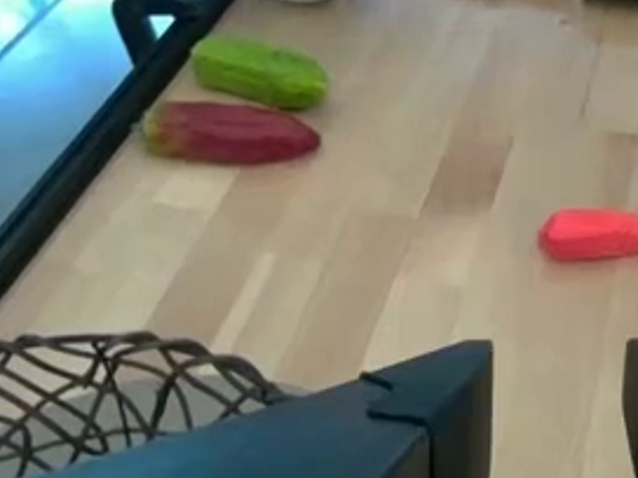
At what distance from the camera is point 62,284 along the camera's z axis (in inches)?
21.61

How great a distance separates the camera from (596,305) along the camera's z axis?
1.544 ft

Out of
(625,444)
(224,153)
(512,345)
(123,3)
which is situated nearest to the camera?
(625,444)

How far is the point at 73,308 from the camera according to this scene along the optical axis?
0.535 metres

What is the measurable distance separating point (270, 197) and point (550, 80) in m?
0.257

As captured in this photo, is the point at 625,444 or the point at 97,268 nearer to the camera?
the point at 625,444

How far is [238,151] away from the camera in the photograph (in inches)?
23.41

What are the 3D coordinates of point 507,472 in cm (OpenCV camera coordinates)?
(10.4, 12.9, 40.7)

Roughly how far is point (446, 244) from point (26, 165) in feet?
5.467

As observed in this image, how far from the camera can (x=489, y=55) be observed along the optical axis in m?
0.663

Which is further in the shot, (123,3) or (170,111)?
(123,3)

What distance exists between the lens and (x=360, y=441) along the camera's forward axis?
5.7cm

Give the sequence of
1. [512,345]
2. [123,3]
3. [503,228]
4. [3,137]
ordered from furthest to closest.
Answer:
1. [3,137]
2. [123,3]
3. [503,228]
4. [512,345]

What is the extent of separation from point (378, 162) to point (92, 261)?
211 mm

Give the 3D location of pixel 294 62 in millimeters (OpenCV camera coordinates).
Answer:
(-16, -141, 625)

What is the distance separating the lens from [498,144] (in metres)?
0.584

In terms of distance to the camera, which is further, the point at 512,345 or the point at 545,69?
the point at 545,69

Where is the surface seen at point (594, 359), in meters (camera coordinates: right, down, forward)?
(0.169, 0.075, 0.444)

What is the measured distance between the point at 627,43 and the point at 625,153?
0.149m

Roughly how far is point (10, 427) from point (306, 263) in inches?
7.91

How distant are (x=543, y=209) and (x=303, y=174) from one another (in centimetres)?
18.2

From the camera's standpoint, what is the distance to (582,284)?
48.4 centimetres

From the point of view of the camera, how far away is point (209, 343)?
1.636 feet
